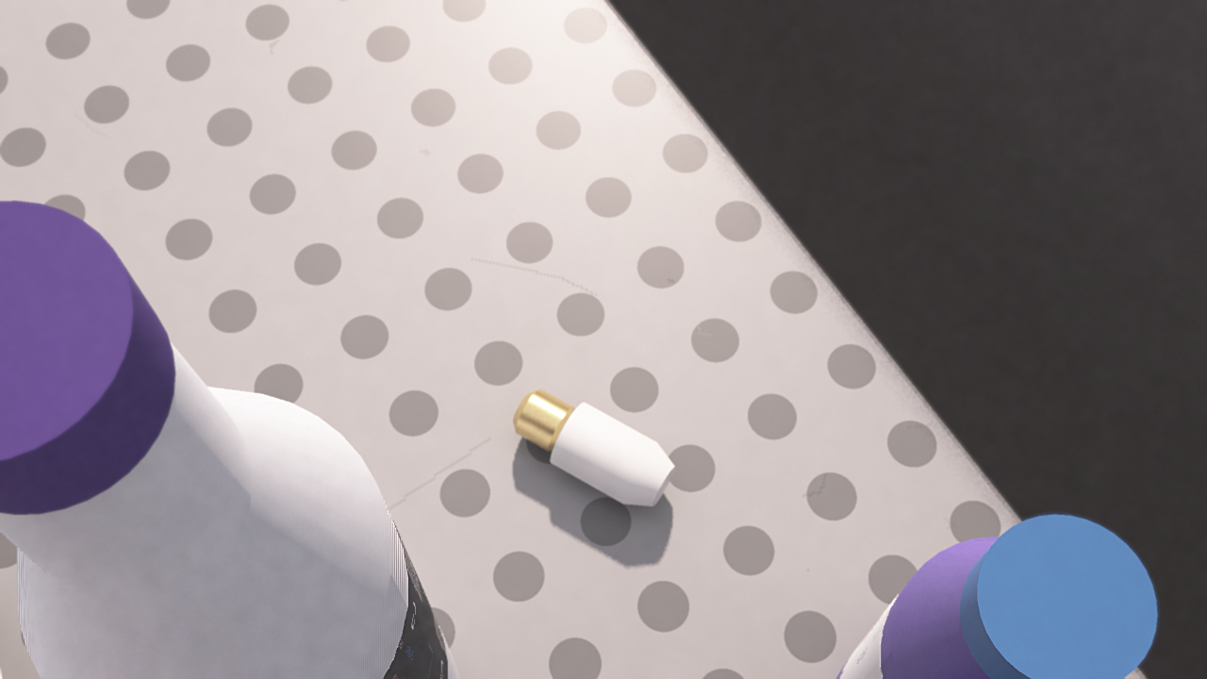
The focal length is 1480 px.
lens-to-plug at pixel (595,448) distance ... 14.7 in
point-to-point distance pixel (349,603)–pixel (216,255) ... 8.3 in
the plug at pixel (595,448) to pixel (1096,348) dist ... 9.2 in
